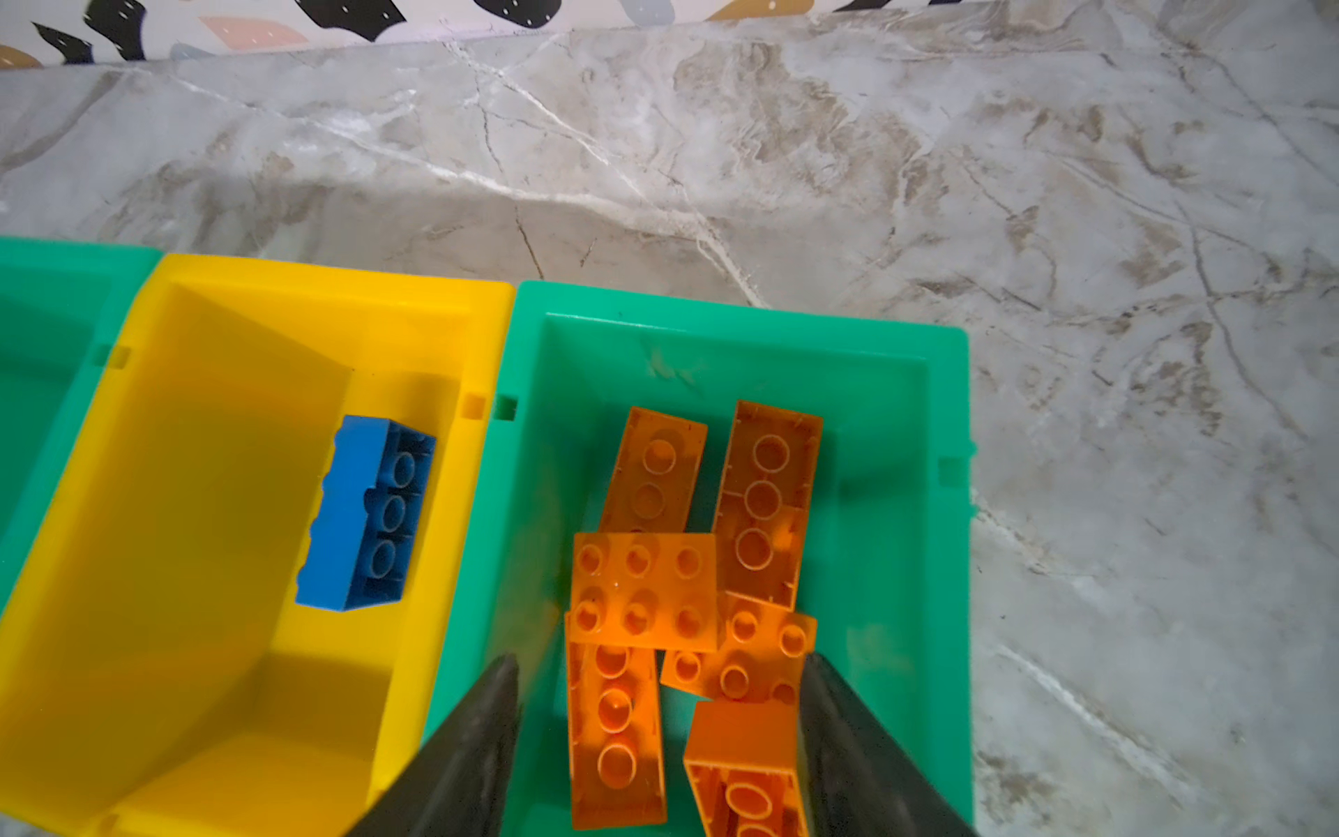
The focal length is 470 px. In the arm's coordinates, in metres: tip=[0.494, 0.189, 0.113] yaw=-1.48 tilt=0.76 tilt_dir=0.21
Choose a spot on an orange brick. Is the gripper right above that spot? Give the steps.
Orange brick: pixel (750, 672)
Where the gripper would land: (679, 645)
Error right in the picture ≈ 0.021 m
Error up in the picture ≈ -0.010 m
Picture right, in the arm's axes = (cos(yaw), sin(yaw)) = (cos(-1.48), sin(-1.48)) = (0.091, -0.996)
Picture up, in the arm's axes = (-sin(yaw), cos(yaw)) = (0.996, 0.091)
Move = error right × picture right + error up × picture up = 0.021 × (0.091, -0.996) + (-0.010) × (0.996, 0.091) = (-0.008, -0.022) m
New position = tip + move = (0.494, 0.189) + (-0.008, -0.022) = (0.486, 0.167) m
Length of the move = √((-0.008)² + (-0.022)²) = 0.023 m
Lined up (within 0.02 m)? 0.023 ≥ 0.02, so no
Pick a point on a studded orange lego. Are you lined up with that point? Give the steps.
Studded orange lego: pixel (653, 483)
Where the gripper would land: (679, 645)
Error right in the picture ≈ -0.013 m
Error up in the picture ≈ 0.049 m
Picture right, in the arm's axes = (cos(yaw), sin(yaw)) = (cos(-1.48), sin(-1.48)) = (0.091, -0.996)
Picture up, in the arm's axes = (-sin(yaw), cos(yaw)) = (0.996, 0.091)
Move = error right × picture right + error up × picture up = -0.013 × (0.091, -0.996) + 0.049 × (0.996, 0.091) = (0.048, 0.017) m
New position = tip + move = (0.494, 0.189) + (0.048, 0.017) = (0.542, 0.206) m
Length of the move = √(0.048² + 0.017²) = 0.051 m
Lined up (within 0.02 m)? 0.051 ≥ 0.02, so no
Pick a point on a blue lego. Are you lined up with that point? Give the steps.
Blue lego: pixel (365, 527)
Where the gripper would land: (679, 645)
Error right in the picture ≈ -0.119 m
Error up in the picture ≈ 0.033 m
Picture right, in the arm's axes = (cos(yaw), sin(yaw)) = (cos(-1.48), sin(-1.48)) = (0.091, -0.996)
Picture up, in the arm's axes = (-sin(yaw), cos(yaw)) = (0.996, 0.091)
Move = error right × picture right + error up × picture up = -0.119 × (0.091, -0.996) + 0.033 × (0.996, 0.091) = (0.022, 0.122) m
New position = tip + move = (0.494, 0.189) + (0.022, 0.122) = (0.516, 0.311) m
Length of the move = √(0.022² + 0.122²) = 0.124 m
Lined up (within 0.02 m)? 0.124 ≥ 0.02, so no
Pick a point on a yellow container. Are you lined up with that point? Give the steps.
Yellow container: pixel (202, 707)
Where the gripper would land: (679, 645)
Error right in the picture ≈ -0.172 m
Error up in the picture ≈ -0.025 m
Picture right, in the arm's axes = (cos(yaw), sin(yaw)) = (cos(-1.48), sin(-1.48)) = (0.091, -0.996)
Picture up, in the arm's axes = (-sin(yaw), cos(yaw)) = (0.996, 0.091)
Move = error right × picture right + error up × picture up = -0.172 × (0.091, -0.996) + (-0.025) × (0.996, 0.091) = (-0.041, 0.169) m
New position = tip + move = (0.494, 0.189) + (-0.041, 0.169) = (0.453, 0.358) m
Length of the move = √((-0.041)² + 0.169²) = 0.174 m
Lined up (within 0.02 m)? 0.174 ≥ 0.02, so no
